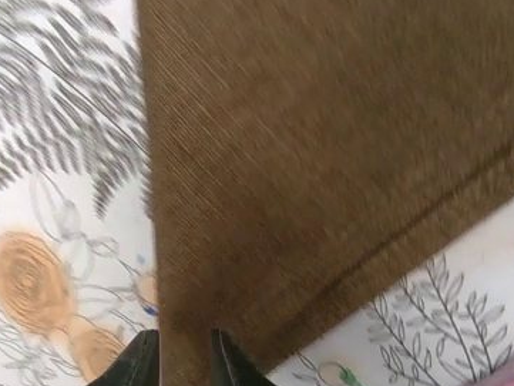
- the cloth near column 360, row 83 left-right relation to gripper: Right.
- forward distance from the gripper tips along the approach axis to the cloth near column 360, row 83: 3.9 centimeters.
